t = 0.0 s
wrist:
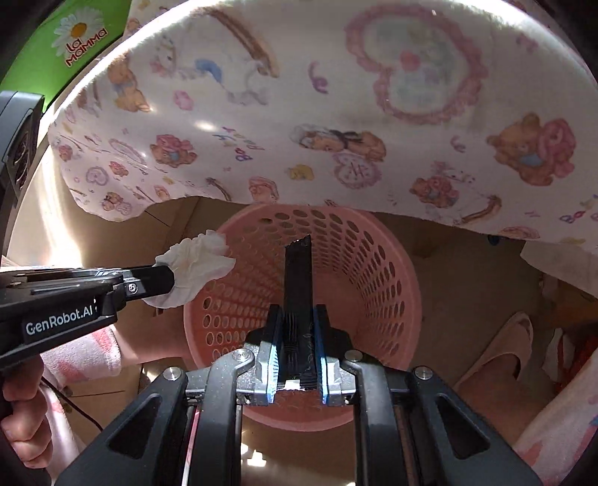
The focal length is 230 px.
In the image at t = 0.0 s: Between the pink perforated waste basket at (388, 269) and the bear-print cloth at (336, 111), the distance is 20.3 cm.
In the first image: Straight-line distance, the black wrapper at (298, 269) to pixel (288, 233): 16.8 cm.
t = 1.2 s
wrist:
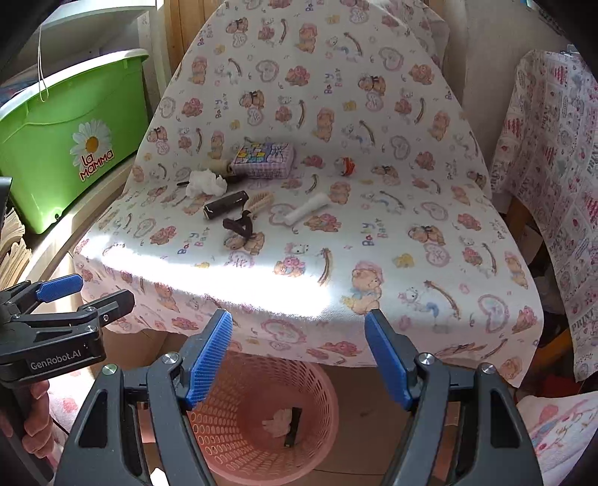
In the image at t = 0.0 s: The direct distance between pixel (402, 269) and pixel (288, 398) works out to 18.7 cm.
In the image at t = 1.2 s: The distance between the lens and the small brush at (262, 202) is 23.7 cm.
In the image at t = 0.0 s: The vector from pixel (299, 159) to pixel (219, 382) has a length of 10.2 cm.
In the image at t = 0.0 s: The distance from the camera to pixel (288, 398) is 22.2 cm.
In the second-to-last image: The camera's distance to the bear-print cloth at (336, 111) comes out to 6.0 cm.
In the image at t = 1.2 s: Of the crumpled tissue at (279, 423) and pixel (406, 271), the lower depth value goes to pixel (406, 271).
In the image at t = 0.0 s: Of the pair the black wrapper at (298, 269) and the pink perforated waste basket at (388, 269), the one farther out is the pink perforated waste basket.
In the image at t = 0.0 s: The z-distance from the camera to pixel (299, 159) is 10.7 cm.
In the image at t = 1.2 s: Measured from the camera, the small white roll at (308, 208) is 21.9 cm away.
